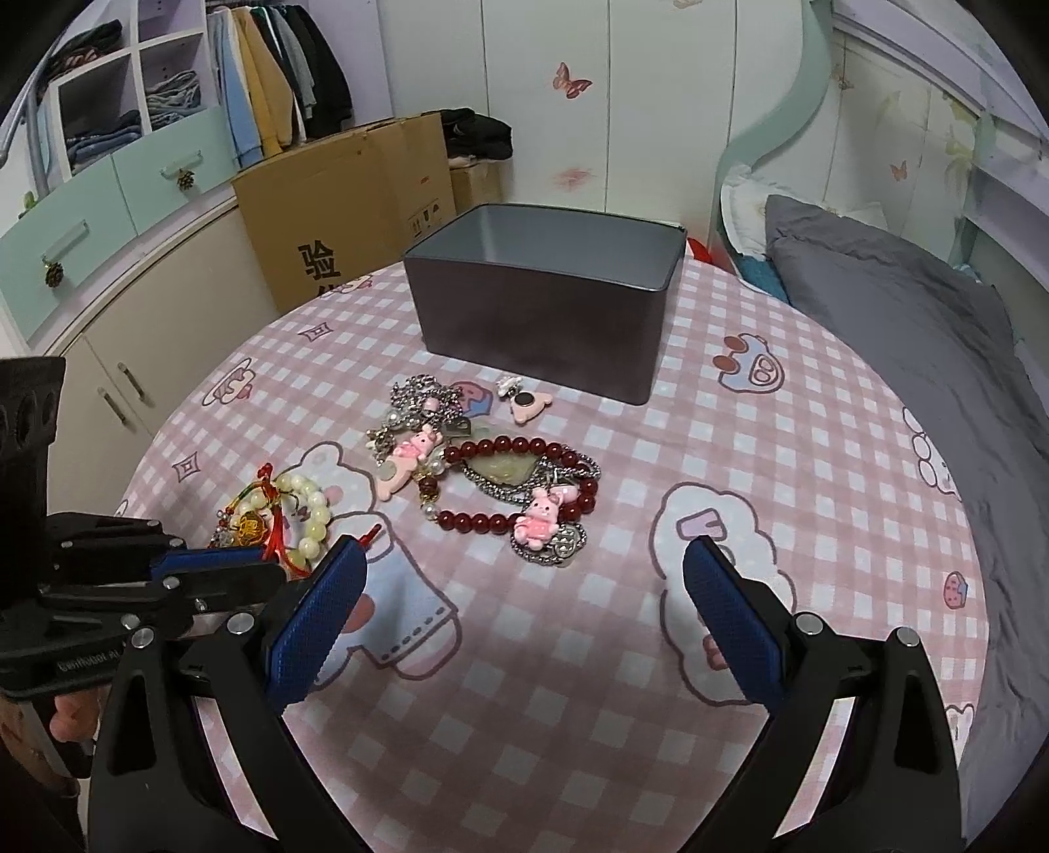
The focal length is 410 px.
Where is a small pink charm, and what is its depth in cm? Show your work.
Location: (537, 525)
Opposite edges: (526, 545), (555, 492)
Size in the image = √((555 - 526)² + (545 - 492)²) = 60 px
Real size ≈ 2.3 cm
Depth = focal length · real size / size in the image = 410 · 2.3 / 60 = 15.7 cm
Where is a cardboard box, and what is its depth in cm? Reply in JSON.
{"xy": [336, 208], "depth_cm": 68.3}
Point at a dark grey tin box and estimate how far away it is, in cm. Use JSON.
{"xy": [555, 294], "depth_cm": 17.9}
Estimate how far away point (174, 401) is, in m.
0.66
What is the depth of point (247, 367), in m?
0.26
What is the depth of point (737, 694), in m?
0.11
